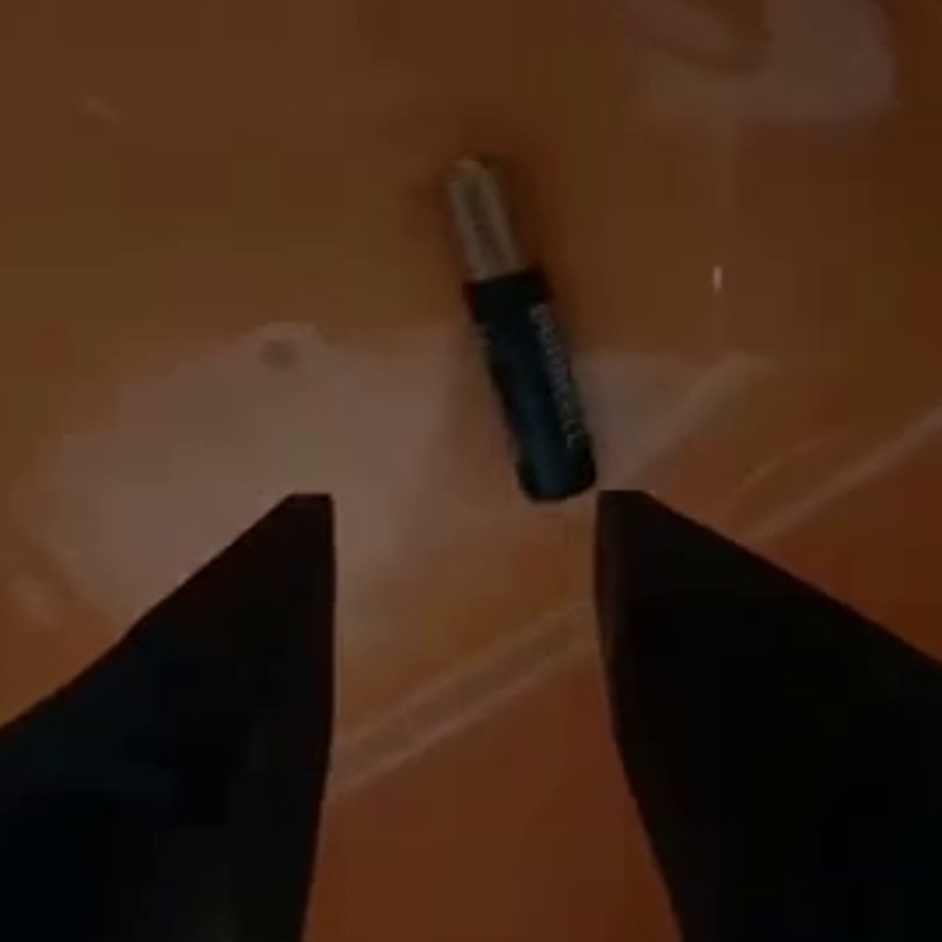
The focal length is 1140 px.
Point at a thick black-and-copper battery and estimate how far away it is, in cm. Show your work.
Location: (509, 295)
Endpoints: (469, 157), (566, 494)
Size in pixels = √((566 − 469)² + (494 − 157)²) = 351 px
Actual size ≈ 4.5 cm
Depth = focal length × actual size ÷ size in pixels = 1140 × 4.5 ÷ 351 = 14.6 cm
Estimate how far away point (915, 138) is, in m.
0.133
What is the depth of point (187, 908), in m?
0.052
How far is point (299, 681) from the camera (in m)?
0.081
